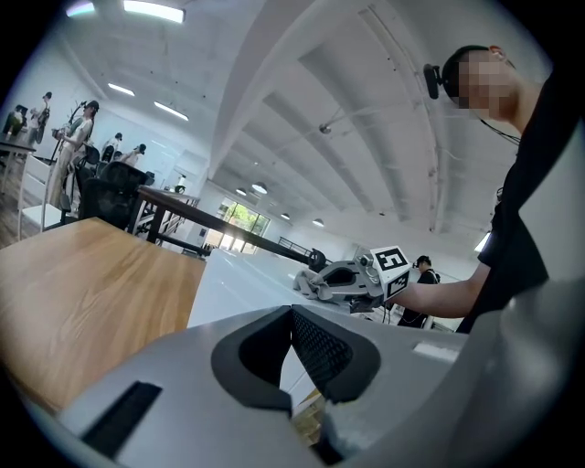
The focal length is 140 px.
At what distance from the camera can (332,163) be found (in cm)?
352.4

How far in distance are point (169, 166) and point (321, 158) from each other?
4.875 meters

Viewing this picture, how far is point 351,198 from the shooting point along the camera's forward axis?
16.074 ft

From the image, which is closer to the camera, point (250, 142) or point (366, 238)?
point (250, 142)

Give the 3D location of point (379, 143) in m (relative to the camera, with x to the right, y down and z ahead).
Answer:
(1.857, -1.947, 2.320)

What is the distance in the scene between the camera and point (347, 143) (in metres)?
2.710

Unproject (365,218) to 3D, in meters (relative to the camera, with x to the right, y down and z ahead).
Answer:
(2.995, -0.690, 5.257)

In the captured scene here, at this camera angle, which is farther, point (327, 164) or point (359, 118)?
point (327, 164)

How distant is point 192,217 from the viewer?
0.761 metres

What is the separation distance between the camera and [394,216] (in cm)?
462.5

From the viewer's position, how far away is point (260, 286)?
216 millimetres

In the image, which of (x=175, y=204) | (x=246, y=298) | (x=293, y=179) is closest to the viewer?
(x=246, y=298)

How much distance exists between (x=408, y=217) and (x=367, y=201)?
5.501ft

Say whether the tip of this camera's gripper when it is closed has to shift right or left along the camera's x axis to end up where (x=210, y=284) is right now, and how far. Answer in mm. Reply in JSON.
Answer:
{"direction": "left", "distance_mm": 174}

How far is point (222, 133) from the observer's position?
180.6 centimetres

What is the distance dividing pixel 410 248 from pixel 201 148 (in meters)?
8.252

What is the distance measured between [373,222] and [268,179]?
4.658 meters

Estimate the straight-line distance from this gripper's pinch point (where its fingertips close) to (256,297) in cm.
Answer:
13.1

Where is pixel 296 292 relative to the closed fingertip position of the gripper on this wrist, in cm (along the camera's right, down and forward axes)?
(0.1, 5.4, 13.4)

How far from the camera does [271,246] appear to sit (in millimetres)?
1236

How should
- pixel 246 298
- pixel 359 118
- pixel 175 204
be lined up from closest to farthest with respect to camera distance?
pixel 246 298 < pixel 175 204 < pixel 359 118

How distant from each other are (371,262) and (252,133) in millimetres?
4587

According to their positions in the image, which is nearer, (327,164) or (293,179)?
(327,164)

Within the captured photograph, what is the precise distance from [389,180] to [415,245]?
2721 millimetres

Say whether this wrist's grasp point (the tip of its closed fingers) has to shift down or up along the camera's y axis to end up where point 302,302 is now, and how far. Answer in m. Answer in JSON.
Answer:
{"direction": "down", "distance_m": 0.057}

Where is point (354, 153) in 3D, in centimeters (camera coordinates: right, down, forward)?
(151.6, -199.7, 292.2)

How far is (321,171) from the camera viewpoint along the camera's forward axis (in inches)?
160.94
